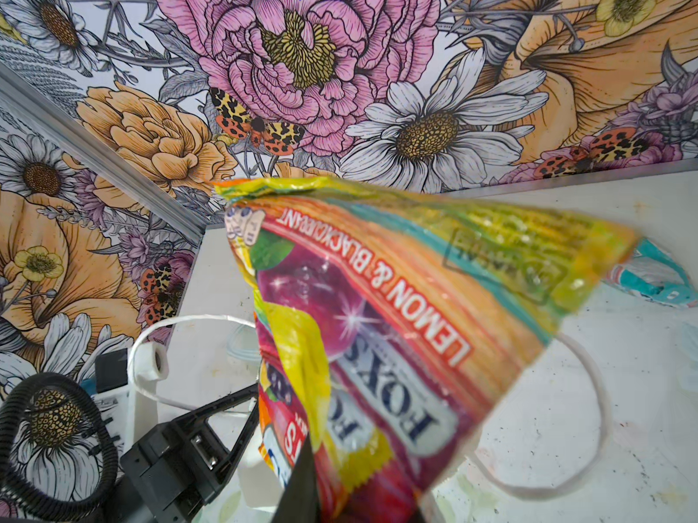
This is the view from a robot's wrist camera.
Query: Depth estimate for the surface at <87, 264>, please. Answer in millimetres. Roughly is fine.
Result: 583 millimetres
Query: please estimate depth for the surface at <656, 300>
Answer in millimetres. Roughly is fine.
Result: 343 millimetres
Query: Quick one: depth of the surface at <690, 286>? Answer in millimetres. Roughly is fine.
Result: 355 millimetres
Query: From where this photo was taken, how far away is the surface at <438, 240>? Answer in millimetres. Roughly is fine.
Result: 70 millimetres
Query: Nearer to camera: the surface at <24, 59>, or the surface at <391, 53>?
Result: the surface at <391, 53>
Query: From the camera, how far is the surface at <509, 495>? Answer in millimetres. Roughly is fine.
Result: 366 millimetres
